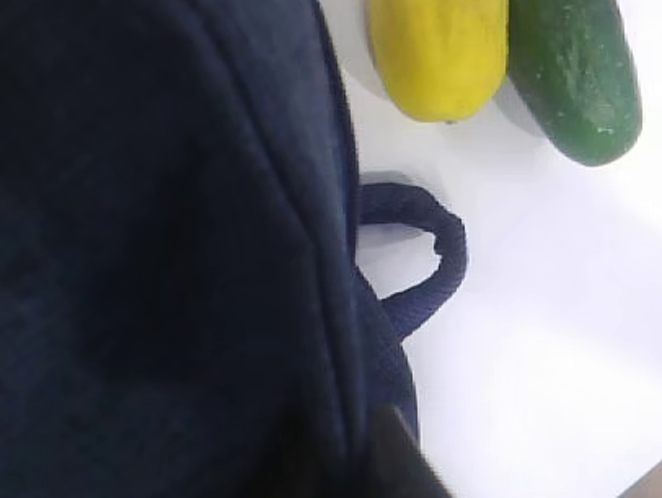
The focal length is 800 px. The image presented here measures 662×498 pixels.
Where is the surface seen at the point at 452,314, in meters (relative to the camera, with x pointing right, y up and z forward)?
(0.048, -0.026, 0.316)

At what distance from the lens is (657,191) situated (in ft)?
1.145

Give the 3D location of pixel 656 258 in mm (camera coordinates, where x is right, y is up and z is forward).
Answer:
(142, -4, 353)

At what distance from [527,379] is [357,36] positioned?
15.5cm

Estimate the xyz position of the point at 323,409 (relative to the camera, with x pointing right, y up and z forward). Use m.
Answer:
(-0.001, -0.021, 0.104)

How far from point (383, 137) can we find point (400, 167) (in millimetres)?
13

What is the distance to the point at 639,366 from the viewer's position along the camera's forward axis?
0.356 m

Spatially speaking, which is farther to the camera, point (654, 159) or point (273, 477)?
point (654, 159)

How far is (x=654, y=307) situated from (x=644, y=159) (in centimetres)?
6.6

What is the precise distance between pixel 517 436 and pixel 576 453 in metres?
0.033

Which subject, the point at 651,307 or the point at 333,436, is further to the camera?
the point at 651,307

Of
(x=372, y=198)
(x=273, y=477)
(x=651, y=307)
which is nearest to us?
(x=273, y=477)

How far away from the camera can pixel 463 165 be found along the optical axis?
311mm

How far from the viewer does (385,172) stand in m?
0.298

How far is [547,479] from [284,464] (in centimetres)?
27.3

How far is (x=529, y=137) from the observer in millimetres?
321

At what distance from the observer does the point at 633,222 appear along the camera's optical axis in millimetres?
345

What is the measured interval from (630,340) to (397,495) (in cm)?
29.0

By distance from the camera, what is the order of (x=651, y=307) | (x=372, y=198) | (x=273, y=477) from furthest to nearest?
(x=651, y=307) → (x=372, y=198) → (x=273, y=477)

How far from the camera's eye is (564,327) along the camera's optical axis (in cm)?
33.8

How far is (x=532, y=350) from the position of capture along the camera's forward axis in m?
0.332

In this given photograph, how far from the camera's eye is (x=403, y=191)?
0.958 ft

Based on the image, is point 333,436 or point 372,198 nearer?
point 333,436
